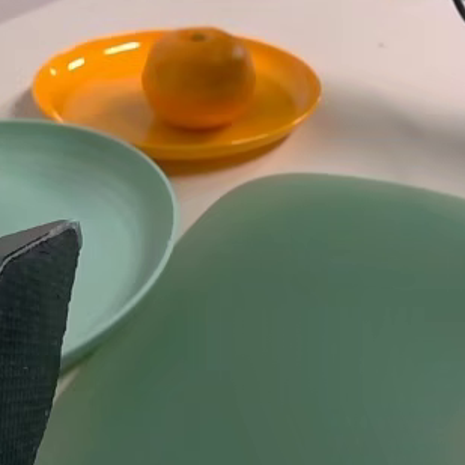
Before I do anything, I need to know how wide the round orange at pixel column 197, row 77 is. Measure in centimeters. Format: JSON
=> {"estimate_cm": 7.2}
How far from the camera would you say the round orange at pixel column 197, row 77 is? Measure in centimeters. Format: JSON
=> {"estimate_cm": 35.7}
